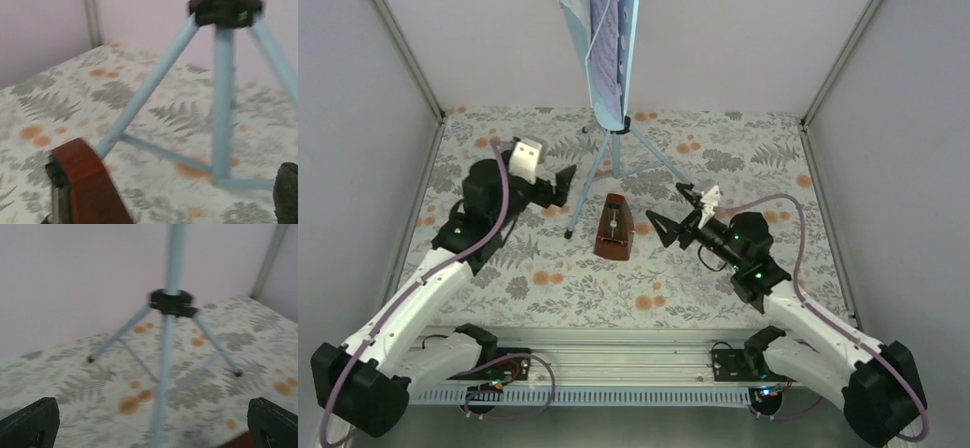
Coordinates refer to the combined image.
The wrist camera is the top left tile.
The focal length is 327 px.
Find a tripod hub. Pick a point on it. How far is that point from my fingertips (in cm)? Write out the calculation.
Where the fingertips would meet: at (115, 185), depth ≈ 9.5 cm
Tripod hub: at (226, 6), depth ≈ 27.0 cm
Forward = object depth - fingertip depth = 27.0 - 9.5 = 17.5 cm
Right of the fingertips ≈ 9.5 cm
Down from the fingertips ≈ -8.6 cm
Distance = sqrt(forward^2 + right^2 + down^2) = sqrt(17.5^2 + 9.5^2 + (-8.6)^2) = 21.7 cm
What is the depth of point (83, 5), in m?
0.909
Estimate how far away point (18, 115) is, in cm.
64.2
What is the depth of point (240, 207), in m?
0.390
